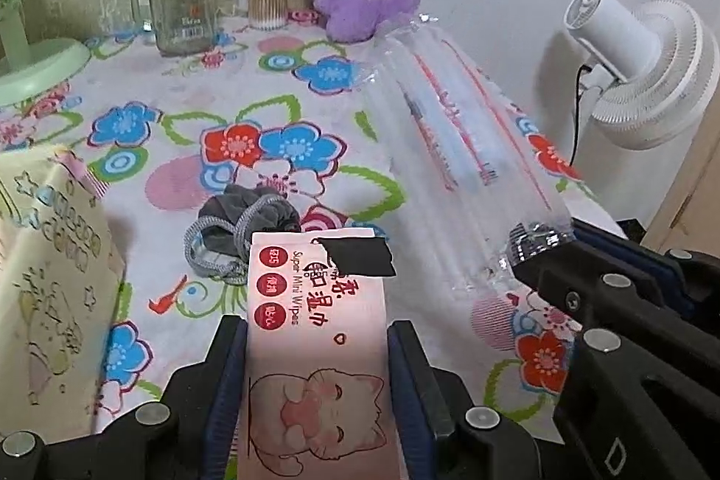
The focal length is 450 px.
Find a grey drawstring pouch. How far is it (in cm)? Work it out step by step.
Position in the image: (234, 225)
Opposite edges: (193, 272), (278, 192)
Apparent span = √((278 - 193)² + (272 - 192)²) = 117 px
Real span ≈ 6.9 cm
Distance from the camera = focal length · real span / apparent span = 450 · 6.9 / 117 = 26.5 cm
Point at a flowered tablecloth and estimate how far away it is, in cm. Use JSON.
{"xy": [234, 111], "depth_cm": 41.3}
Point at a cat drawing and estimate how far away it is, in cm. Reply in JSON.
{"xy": [320, 414], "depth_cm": 10.5}
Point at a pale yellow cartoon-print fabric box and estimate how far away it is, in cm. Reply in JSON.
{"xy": [43, 281], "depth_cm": 16.5}
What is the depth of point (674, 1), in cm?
52.5
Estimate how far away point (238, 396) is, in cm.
10.2
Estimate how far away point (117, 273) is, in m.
0.258
